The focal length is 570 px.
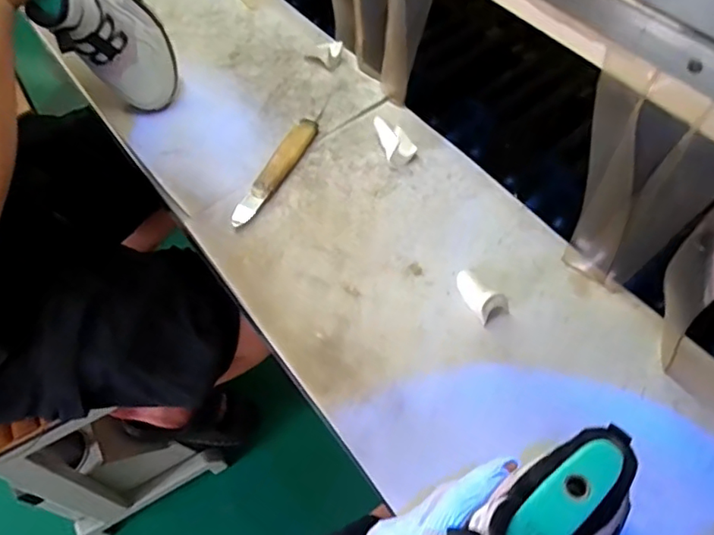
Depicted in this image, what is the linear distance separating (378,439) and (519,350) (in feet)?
0.502

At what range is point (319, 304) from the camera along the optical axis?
56.5cm

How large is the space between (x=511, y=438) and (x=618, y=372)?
116 millimetres

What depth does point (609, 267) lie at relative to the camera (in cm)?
55.0

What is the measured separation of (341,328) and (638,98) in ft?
1.041

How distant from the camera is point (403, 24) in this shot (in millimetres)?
615

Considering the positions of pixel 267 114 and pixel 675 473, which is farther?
pixel 267 114

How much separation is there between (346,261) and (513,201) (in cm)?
19.1

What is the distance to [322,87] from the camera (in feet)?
2.425

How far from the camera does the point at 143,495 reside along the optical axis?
44.62 inches

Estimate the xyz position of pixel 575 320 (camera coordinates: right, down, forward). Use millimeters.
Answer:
(205, 49, 531)

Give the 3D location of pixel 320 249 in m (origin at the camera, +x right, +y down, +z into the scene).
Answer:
(-0.038, -0.019, 0.600)

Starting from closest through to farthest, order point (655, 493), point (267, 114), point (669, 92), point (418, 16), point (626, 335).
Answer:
point (669, 92)
point (655, 493)
point (626, 335)
point (418, 16)
point (267, 114)

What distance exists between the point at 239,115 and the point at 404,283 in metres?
0.324

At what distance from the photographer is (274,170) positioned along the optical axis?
2.140 ft

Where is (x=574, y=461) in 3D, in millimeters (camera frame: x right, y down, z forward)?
(129, 116, 337)

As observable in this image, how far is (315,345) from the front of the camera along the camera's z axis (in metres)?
0.542

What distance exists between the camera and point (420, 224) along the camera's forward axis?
60.6 centimetres

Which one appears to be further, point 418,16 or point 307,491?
point 307,491

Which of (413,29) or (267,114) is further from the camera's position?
(267,114)

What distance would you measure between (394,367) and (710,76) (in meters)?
0.332

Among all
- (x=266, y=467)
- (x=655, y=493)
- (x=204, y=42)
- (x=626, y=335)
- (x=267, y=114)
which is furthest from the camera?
(x=266, y=467)

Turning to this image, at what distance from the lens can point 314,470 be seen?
1242 millimetres
